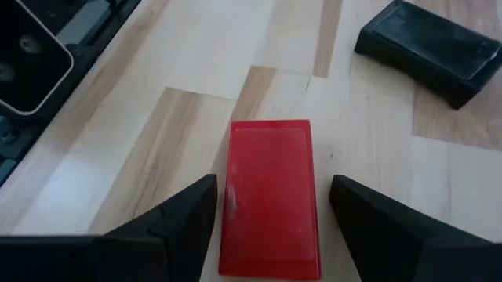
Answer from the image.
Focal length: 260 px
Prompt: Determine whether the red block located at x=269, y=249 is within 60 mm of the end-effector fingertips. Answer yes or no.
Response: Yes

